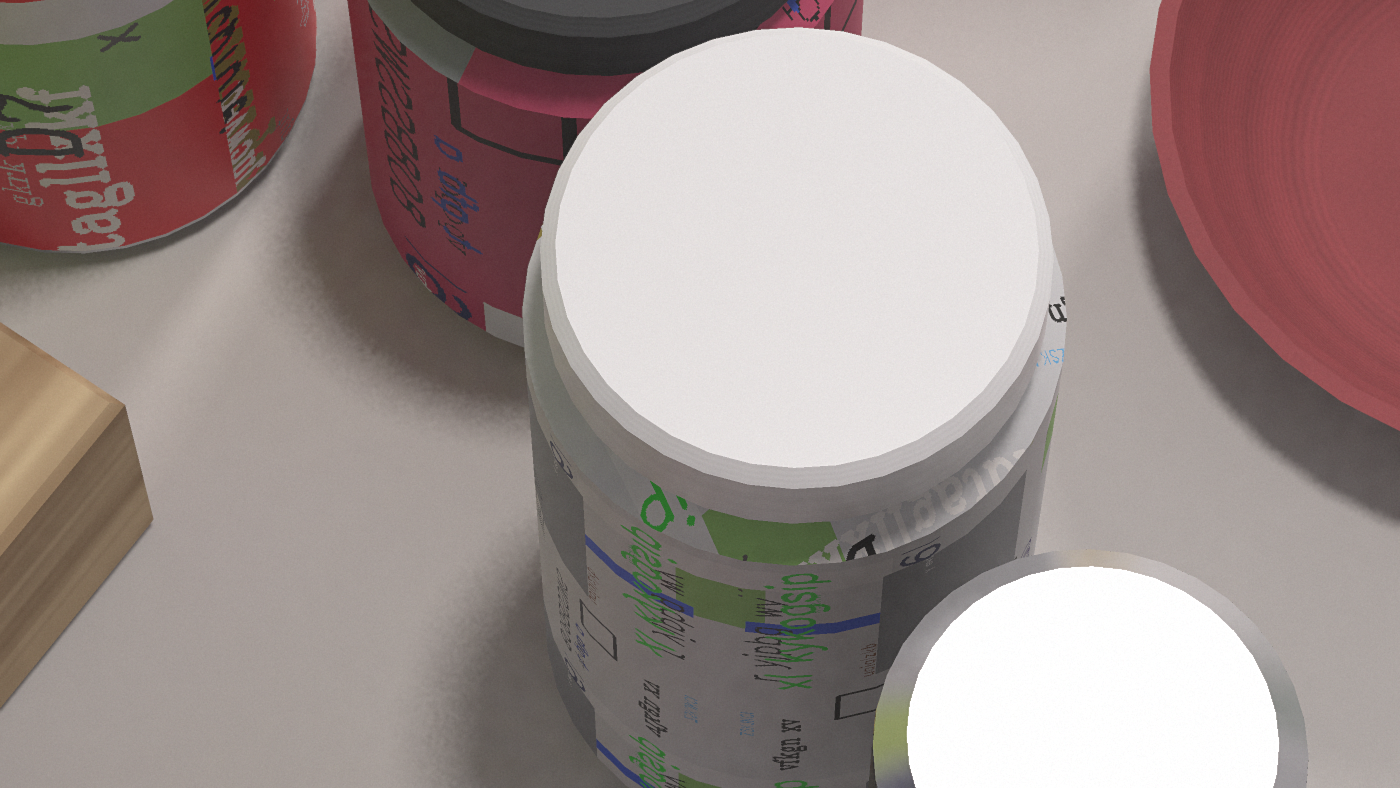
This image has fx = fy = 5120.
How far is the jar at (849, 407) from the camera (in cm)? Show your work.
Physical size ≈ 6.8 cm
Edge pixels: (529, 407), (1055, 407)
Size in the image = 1055 − 529 = 526 px
Distance = focal length × physical size / size in the image = 5120 × 6.8 / 526 = 66.2 cm
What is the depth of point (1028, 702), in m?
0.62
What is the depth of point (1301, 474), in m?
0.78
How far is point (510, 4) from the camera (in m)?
0.69
